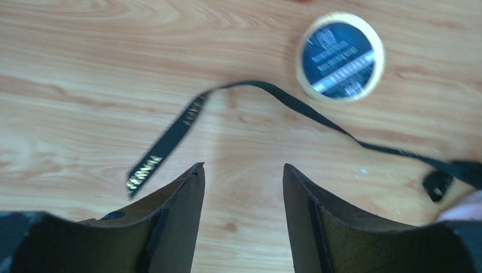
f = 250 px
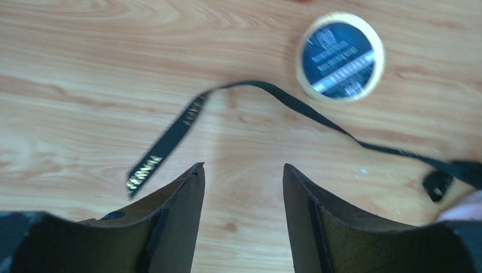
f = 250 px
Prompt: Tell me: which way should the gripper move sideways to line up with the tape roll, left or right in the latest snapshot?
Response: Right

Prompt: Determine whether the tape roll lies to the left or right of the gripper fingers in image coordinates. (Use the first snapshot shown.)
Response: Right

